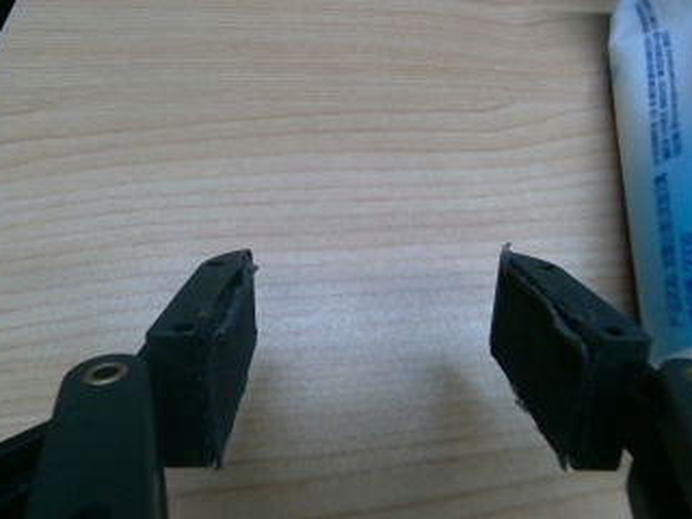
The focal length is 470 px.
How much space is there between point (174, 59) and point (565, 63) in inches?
5.85

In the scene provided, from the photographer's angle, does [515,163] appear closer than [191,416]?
No

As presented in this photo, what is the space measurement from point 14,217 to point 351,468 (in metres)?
0.117

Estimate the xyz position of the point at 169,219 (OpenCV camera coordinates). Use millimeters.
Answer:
(-51, -12, 135)

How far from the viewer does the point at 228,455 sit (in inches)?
4.10

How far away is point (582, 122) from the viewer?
166 mm

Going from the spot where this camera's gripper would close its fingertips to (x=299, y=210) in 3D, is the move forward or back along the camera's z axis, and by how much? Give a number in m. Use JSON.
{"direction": "forward", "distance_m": 0.025}

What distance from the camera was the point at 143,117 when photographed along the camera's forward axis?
155mm

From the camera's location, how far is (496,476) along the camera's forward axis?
0.105 metres

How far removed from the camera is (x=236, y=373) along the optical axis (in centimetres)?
8.4

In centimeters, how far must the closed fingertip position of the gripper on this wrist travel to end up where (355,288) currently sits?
1.4

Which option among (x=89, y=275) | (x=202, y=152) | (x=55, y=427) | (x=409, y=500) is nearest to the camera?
(x=55, y=427)

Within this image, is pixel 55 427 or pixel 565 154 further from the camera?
pixel 565 154

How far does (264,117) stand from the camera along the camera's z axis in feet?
0.518

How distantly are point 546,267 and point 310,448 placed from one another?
0.210 feet

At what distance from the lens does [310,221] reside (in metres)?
0.137

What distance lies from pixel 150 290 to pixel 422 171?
0.089 meters

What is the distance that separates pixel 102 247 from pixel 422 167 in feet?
0.323

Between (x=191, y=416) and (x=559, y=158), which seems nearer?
(x=191, y=416)

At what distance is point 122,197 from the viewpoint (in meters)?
0.138

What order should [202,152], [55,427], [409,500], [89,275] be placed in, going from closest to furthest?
1. [55,427]
2. [409,500]
3. [89,275]
4. [202,152]

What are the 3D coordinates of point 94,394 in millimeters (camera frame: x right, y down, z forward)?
(-33, 18, 60)

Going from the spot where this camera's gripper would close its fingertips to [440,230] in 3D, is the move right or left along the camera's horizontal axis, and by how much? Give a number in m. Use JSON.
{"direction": "right", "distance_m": 0.022}

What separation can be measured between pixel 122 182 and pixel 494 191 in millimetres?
114

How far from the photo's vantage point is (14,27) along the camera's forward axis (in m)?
0.176

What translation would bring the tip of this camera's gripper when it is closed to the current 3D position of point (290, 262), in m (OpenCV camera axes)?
(-0.021, -0.007, 0.016)

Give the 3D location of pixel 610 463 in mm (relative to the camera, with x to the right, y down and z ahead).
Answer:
(42, 32, 75)
